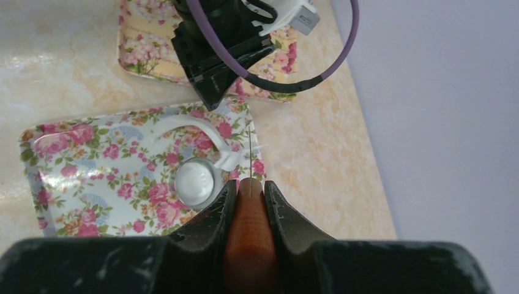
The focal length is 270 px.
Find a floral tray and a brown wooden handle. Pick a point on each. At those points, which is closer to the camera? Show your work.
Floral tray: at (100, 177), depth ~ 32.9 cm
Brown wooden handle: at (249, 257), depth ~ 7.4 cm
Comparison: 7.4 < 32.9
Closer to the camera: brown wooden handle
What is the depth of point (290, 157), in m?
0.491
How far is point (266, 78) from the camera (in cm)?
47.3
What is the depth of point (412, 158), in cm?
55.0
